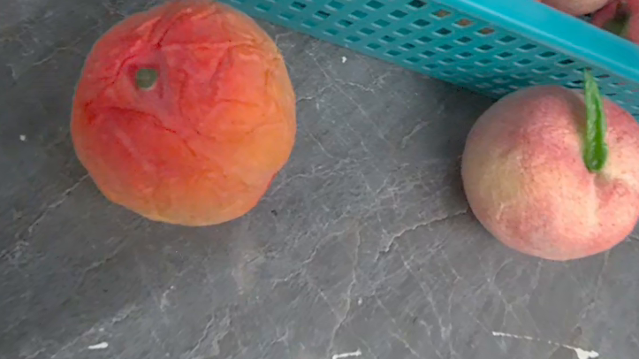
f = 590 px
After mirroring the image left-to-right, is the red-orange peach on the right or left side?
right
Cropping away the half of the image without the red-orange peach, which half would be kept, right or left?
left
